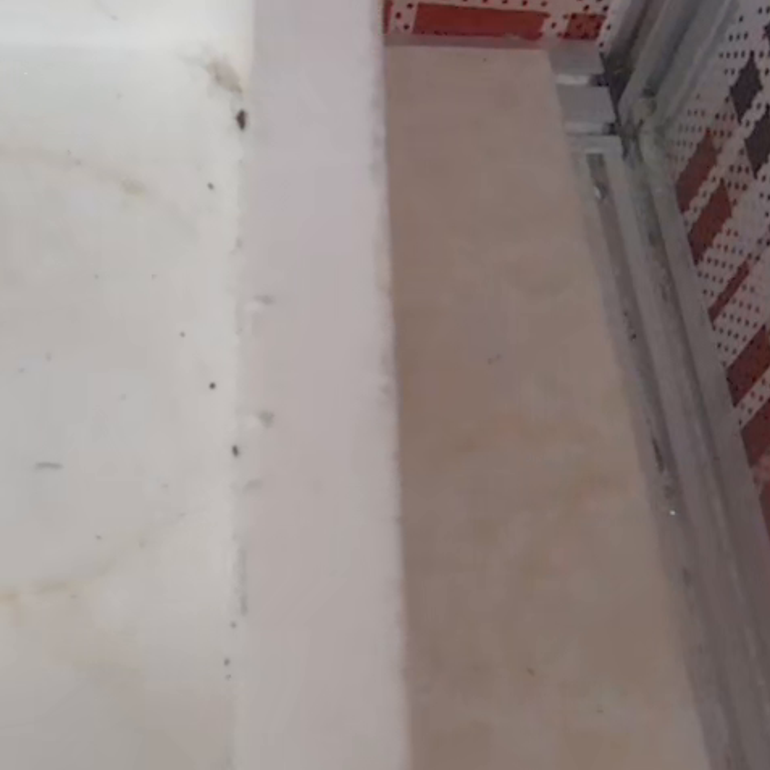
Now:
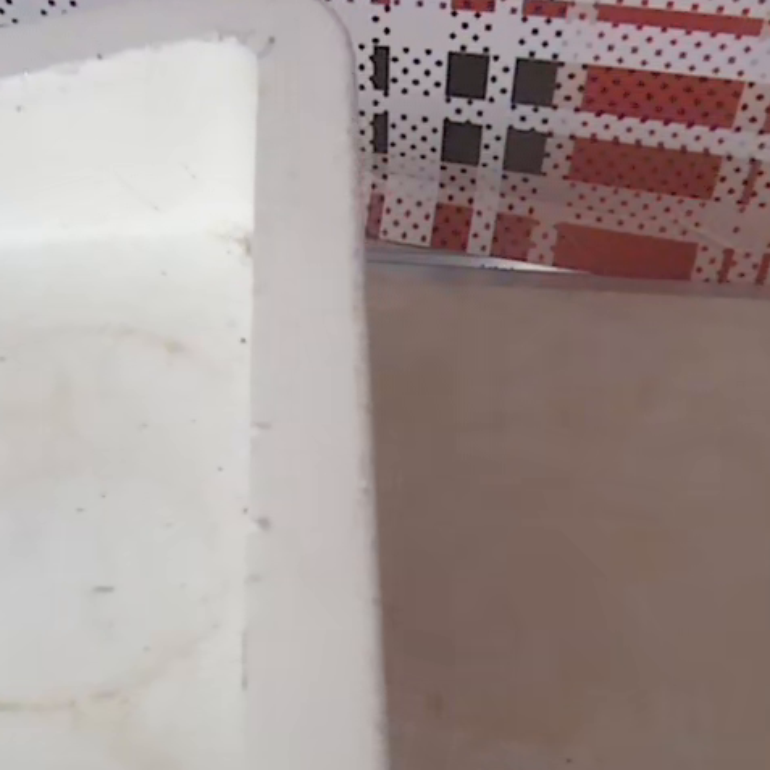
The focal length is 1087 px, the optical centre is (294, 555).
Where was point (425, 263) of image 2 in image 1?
hidden
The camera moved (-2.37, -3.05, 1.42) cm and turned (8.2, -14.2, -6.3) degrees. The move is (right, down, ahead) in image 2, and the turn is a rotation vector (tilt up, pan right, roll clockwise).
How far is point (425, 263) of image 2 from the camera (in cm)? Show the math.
Same point in image 1: hidden, so can't triangulate
Estimated depth ≈ 56.6 cm
